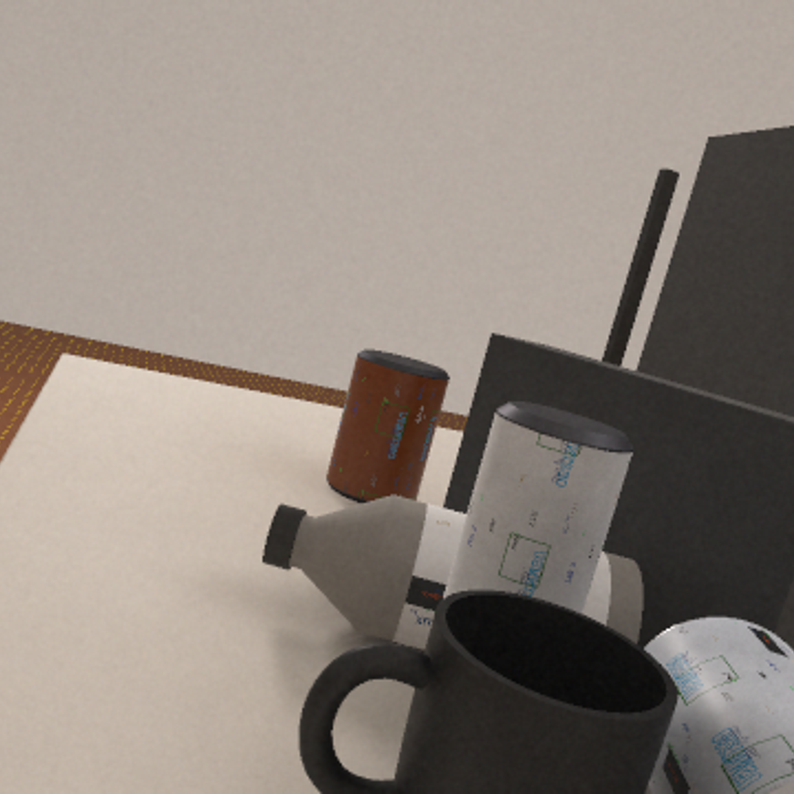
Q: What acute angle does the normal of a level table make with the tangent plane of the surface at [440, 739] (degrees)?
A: around 2 deg
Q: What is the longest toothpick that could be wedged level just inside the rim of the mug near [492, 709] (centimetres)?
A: around 7 centimetres
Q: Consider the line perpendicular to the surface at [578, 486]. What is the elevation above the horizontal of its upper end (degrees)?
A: around 0 deg
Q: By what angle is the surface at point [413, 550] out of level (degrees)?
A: around 53 deg
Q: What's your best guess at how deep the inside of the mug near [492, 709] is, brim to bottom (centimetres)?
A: around 7 centimetres
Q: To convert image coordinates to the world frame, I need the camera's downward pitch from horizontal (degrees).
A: around 8 deg
